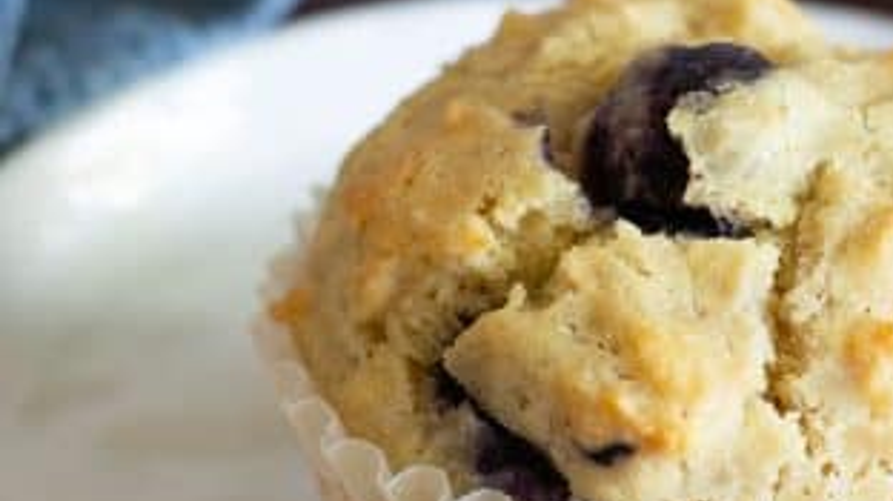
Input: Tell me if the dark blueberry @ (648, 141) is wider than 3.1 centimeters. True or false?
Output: False
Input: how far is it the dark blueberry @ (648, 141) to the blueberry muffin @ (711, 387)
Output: It comes to 2.3 centimeters.
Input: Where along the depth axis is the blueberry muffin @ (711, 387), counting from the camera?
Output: About 25.5 centimeters from the camera.
